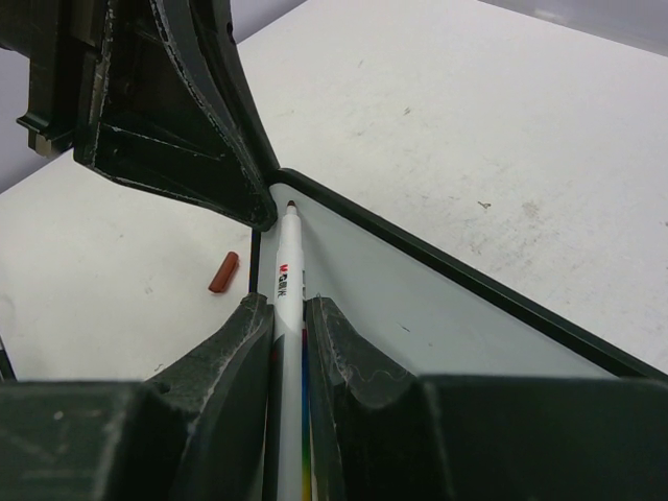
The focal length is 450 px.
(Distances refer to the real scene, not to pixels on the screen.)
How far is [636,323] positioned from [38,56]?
0.394 meters

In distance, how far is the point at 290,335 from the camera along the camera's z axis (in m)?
0.125

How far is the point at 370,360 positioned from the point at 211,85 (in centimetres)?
12.6

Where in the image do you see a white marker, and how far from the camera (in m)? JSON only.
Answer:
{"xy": [287, 273], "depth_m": 0.150}

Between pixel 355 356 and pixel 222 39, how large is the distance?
0.148m

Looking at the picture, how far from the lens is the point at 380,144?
1.606ft

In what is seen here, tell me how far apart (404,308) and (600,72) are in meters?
0.467

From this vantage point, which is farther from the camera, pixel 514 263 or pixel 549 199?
pixel 549 199

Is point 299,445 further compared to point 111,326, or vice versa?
point 111,326

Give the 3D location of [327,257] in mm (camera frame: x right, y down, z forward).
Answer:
(-3, 3, 188)

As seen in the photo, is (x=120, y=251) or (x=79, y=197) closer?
(x=120, y=251)

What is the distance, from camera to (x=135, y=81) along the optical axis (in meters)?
0.167

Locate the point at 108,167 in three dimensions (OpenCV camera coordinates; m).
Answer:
(-0.094, -0.035, 0.181)

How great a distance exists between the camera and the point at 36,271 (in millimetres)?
456

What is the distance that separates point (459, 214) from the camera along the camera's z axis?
0.421m

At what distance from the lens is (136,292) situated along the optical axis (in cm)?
42.1

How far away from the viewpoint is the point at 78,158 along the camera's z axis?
0.178 metres

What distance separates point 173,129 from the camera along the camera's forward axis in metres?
0.179
